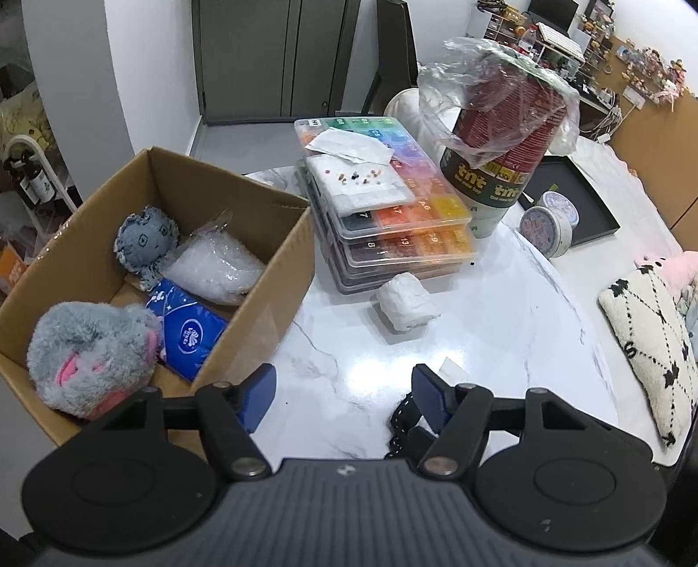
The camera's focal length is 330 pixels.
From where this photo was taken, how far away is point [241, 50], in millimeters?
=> Its depth is about 1277 mm.
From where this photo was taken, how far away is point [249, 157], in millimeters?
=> Its depth is about 1463 mm.
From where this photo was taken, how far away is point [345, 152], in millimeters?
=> Its depth is about 294 mm.
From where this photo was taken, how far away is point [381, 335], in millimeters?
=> Its depth is about 274 mm.
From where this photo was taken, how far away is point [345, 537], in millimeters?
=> Its depth is about 40 mm.
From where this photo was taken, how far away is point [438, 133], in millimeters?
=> Its depth is about 269 mm.
